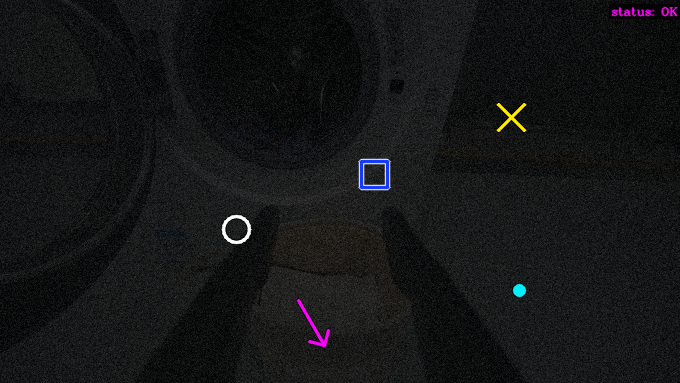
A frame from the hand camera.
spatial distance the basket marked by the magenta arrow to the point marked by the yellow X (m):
1.487
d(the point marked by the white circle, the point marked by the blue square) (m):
0.345
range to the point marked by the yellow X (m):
1.374
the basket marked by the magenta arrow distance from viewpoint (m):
0.377
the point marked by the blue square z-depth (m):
0.542
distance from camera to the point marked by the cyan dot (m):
0.725
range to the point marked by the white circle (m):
0.615
